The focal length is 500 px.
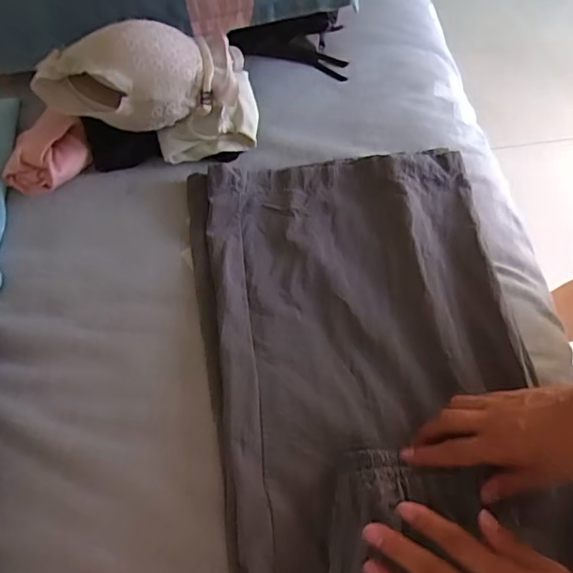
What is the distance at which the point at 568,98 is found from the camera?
132.5 cm

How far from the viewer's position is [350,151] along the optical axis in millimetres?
559

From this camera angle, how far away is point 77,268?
486mm

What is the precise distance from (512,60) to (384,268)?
3.359 ft

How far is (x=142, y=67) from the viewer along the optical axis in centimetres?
44.1

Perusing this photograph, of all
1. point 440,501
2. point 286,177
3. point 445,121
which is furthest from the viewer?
point 445,121

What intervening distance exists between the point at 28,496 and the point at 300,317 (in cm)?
27.4

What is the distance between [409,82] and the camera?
2.003 ft

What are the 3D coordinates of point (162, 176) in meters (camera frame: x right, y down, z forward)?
(-0.132, -0.117, 0.531)

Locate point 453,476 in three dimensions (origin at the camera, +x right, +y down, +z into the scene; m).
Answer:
(0.134, 0.153, 0.403)

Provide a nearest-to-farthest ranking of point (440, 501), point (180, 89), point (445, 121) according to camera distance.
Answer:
1. point (440, 501)
2. point (180, 89)
3. point (445, 121)

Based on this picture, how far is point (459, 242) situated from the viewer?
514 millimetres

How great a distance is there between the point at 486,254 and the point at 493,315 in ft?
0.21

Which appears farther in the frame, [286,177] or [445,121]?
[445,121]

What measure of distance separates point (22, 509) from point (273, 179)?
0.37 m

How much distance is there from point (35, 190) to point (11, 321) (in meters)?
0.14

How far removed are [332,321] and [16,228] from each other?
0.32m

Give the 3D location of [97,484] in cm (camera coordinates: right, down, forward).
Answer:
(-15.8, 16.5, 41.7)

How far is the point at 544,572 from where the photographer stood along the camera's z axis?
0.32 meters

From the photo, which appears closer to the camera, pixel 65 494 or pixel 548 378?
pixel 65 494

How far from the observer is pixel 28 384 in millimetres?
443

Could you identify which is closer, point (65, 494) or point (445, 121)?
point (65, 494)

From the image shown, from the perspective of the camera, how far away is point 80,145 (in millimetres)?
515
